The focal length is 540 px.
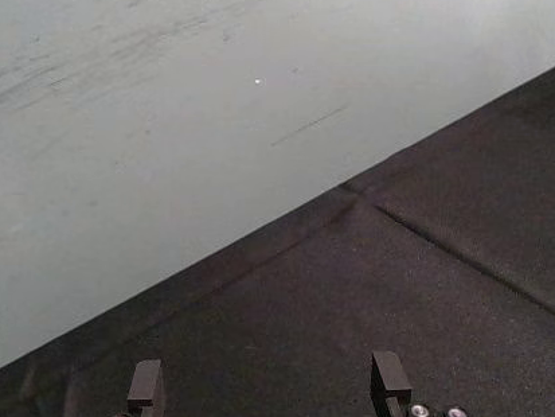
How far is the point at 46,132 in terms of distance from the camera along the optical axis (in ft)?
1.913

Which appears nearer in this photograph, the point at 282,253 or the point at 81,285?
the point at 282,253

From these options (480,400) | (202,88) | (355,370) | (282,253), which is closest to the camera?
(480,400)

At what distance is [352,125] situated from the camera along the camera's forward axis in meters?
0.702

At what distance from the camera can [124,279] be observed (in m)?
0.670

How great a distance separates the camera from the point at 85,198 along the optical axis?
0.622m

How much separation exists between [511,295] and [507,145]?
20.5 cm

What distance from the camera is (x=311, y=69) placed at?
65.7 cm

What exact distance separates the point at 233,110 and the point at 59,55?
8.15 inches

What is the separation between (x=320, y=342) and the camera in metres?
0.388

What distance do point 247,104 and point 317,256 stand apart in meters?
0.248

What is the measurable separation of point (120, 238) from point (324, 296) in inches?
12.62

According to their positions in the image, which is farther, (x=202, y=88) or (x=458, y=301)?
(x=202, y=88)

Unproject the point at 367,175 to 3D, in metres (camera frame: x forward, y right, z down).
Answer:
(0.567, 0.094, -0.035)

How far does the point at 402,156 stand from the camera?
0.572 meters

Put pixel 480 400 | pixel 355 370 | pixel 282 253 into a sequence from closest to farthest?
pixel 480 400 → pixel 355 370 → pixel 282 253

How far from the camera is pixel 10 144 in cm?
57.7

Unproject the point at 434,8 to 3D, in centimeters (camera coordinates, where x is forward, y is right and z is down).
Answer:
(69.0, 20.5, -26.1)

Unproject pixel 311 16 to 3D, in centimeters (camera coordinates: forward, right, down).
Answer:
(63.5, 4.1, -23.2)

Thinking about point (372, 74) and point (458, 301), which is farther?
point (372, 74)

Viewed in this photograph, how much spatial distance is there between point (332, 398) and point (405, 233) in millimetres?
168

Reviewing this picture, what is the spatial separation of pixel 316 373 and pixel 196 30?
40.9cm

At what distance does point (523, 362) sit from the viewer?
30.2 centimetres
